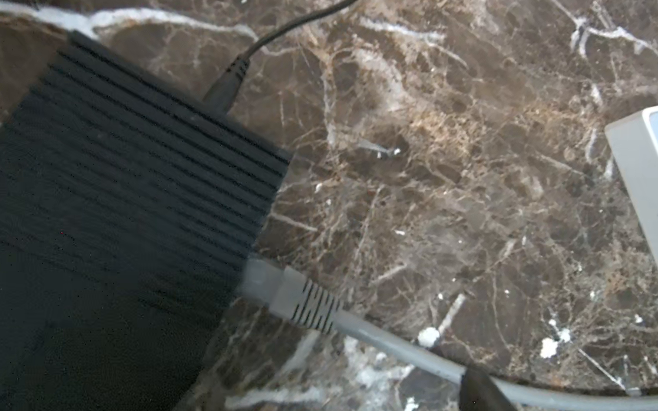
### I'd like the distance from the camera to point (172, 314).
I'd estimate 9.8 cm.

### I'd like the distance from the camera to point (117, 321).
I'd estimate 9.4 cm.

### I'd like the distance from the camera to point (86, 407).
I'd estimate 8.9 cm.

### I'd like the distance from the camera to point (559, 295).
I'd estimate 18.5 cm.

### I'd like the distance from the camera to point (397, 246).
I'd estimate 15.7 cm.

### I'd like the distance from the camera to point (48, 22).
I'd estimate 12.4 cm.

